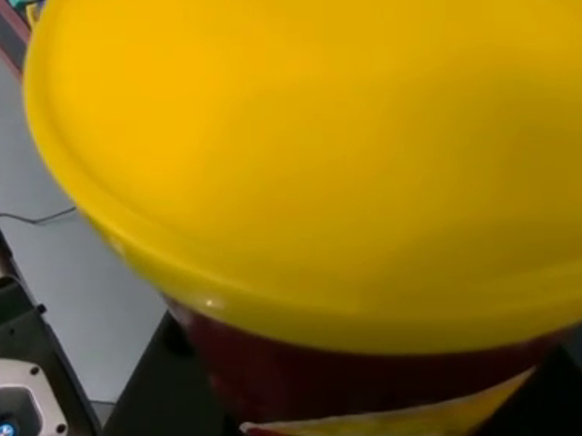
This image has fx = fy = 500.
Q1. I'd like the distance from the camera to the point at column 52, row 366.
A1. 44.9 cm

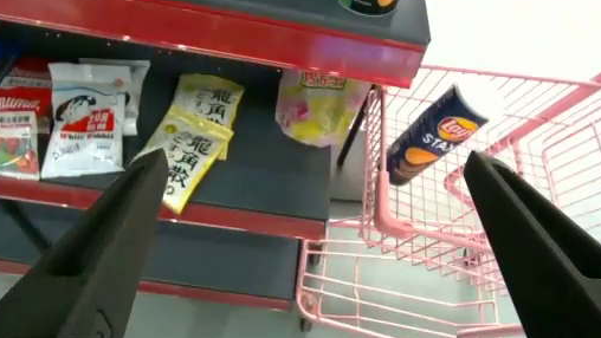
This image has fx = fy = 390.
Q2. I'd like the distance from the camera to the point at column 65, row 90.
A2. 68.0 cm

